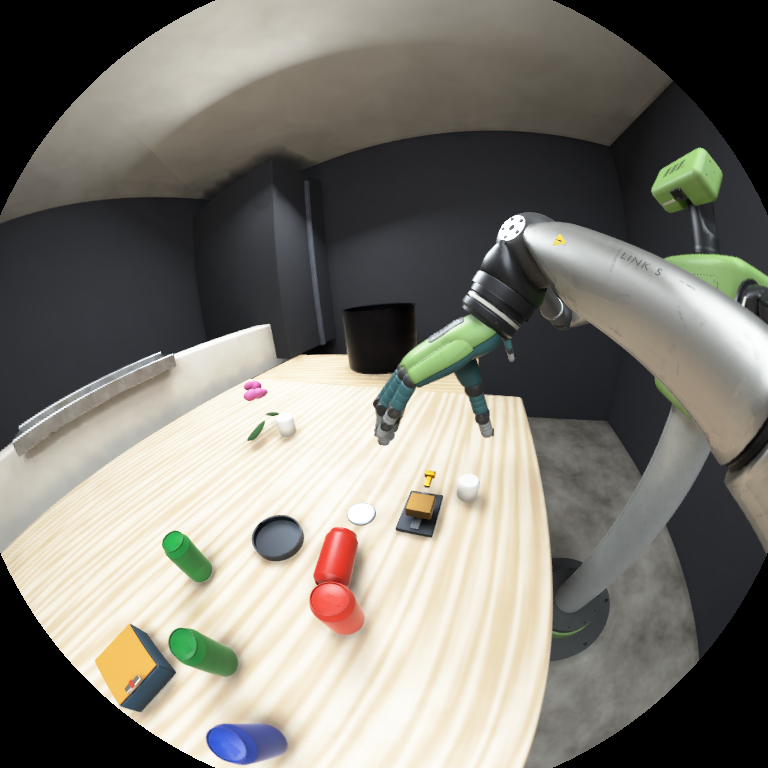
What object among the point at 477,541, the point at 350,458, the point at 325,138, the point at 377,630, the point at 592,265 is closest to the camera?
the point at 592,265

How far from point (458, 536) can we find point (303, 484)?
16.47 inches

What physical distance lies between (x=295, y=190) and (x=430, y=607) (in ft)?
8.458

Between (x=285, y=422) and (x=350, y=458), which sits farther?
(x=285, y=422)

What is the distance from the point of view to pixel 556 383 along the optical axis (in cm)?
194.0

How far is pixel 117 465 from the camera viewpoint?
627 millimetres

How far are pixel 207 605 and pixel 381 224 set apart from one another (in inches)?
100.11

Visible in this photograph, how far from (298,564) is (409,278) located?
2.163 m

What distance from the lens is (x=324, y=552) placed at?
371 mm

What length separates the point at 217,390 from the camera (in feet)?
4.751

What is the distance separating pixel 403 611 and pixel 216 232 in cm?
283.1

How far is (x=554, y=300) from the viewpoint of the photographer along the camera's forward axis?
55.6 cm

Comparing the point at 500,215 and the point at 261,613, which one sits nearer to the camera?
the point at 261,613

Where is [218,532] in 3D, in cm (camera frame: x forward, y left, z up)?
(44.8, 40.3, -36.2)

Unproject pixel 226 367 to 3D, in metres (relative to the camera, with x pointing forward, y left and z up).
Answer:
(1.511, 1.087, 0.114)

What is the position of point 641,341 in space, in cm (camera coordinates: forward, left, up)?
(8.1, -13.4, 2.2)

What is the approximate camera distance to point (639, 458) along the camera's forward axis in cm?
117.7

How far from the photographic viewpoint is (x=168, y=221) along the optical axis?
1546 millimetres

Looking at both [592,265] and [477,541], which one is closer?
[592,265]

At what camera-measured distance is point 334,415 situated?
0.989 m

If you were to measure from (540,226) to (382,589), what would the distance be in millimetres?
542

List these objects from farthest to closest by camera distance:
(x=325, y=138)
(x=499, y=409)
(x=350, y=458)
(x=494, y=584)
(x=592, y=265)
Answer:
(x=325, y=138) → (x=499, y=409) → (x=350, y=458) → (x=494, y=584) → (x=592, y=265)

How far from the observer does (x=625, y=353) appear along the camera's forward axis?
1.519 metres
